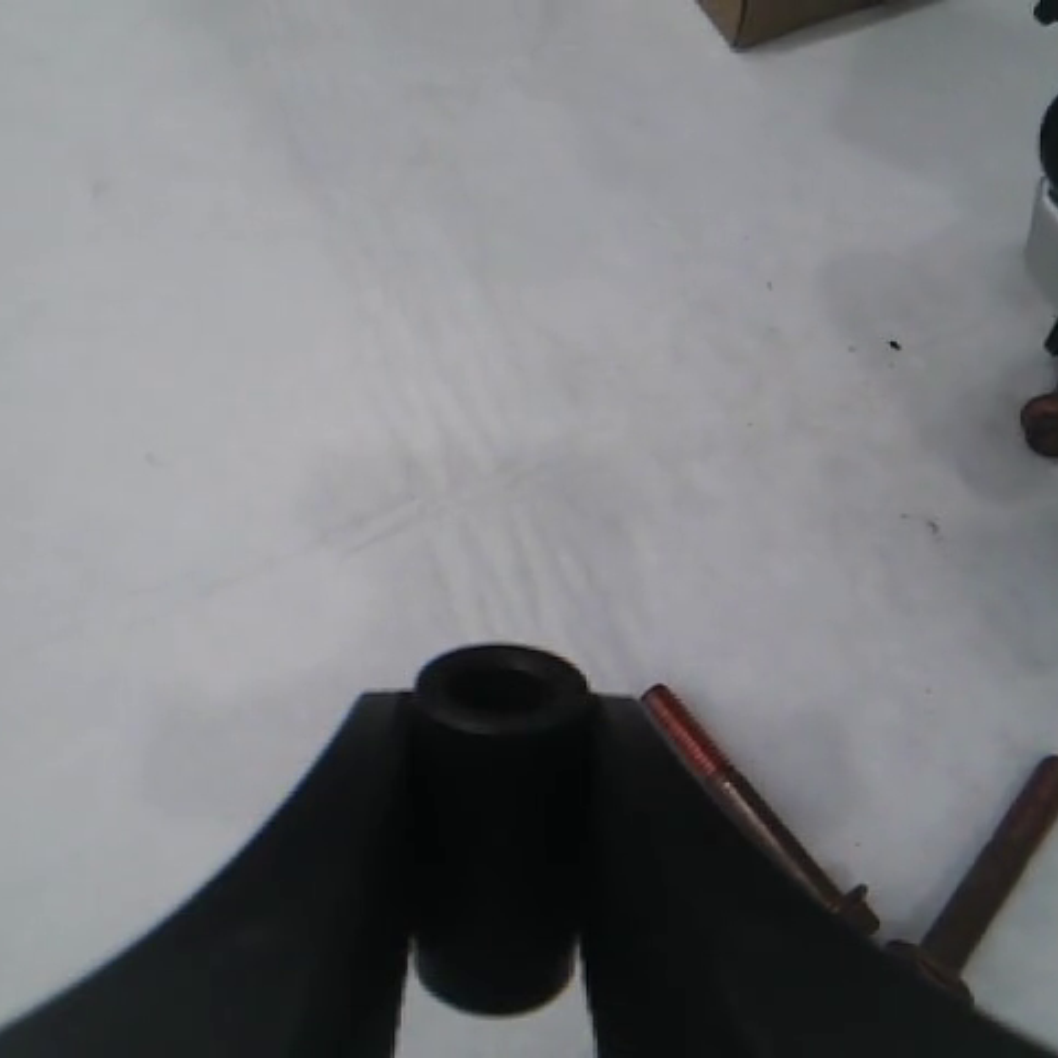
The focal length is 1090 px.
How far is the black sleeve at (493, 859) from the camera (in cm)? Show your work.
Physical size ≈ 3.8 cm
Opposite edges: (481, 1015), (511, 644)
Size in the image = √((511 - 481)² + (1015 - 644)²) = 372 px
Depth = focal length · physical size / size in the image = 1090 · 3.8 / 372 = 11.1 cm
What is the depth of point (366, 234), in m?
0.359
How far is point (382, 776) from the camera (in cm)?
9.5
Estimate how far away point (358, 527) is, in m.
0.309
